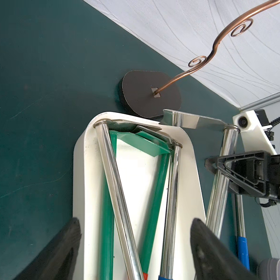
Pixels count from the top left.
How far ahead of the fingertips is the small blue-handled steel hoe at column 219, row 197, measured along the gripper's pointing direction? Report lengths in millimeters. 111 mm.
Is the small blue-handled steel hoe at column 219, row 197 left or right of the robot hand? Right.
